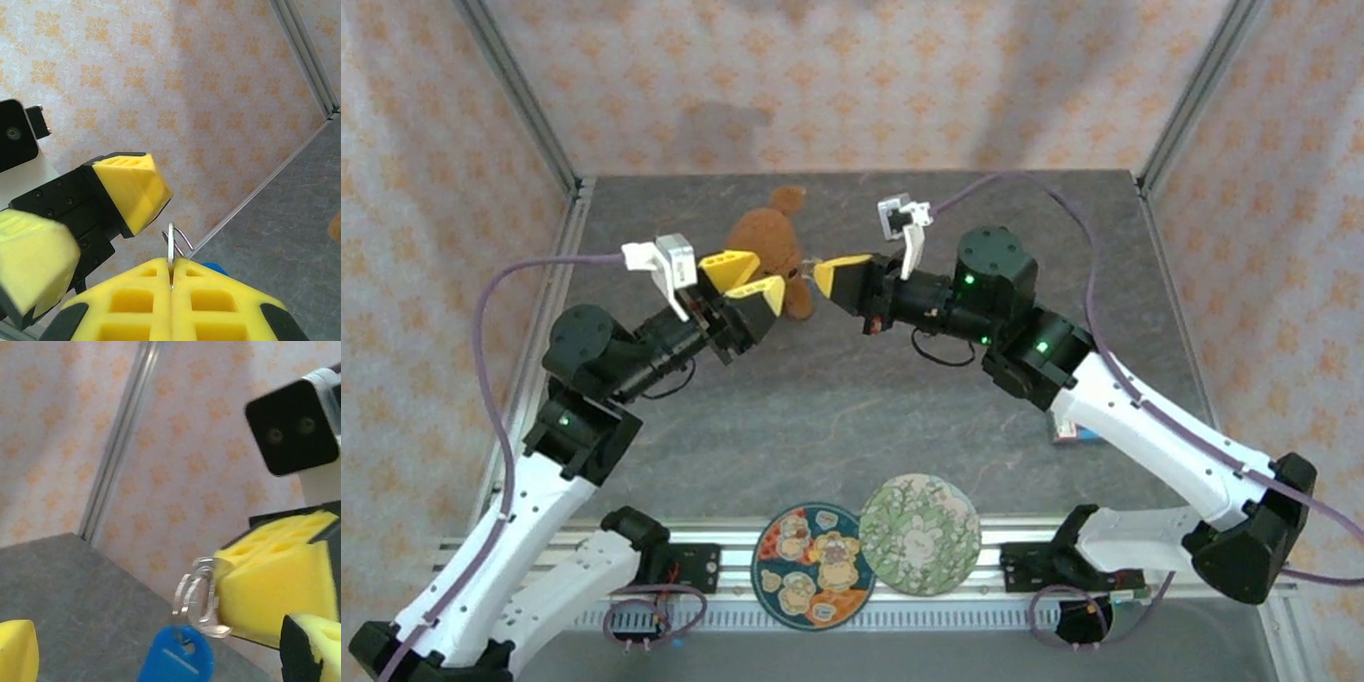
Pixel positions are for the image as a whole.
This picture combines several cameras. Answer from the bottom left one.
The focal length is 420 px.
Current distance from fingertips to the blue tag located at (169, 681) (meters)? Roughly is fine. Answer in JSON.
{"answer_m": 0.05}
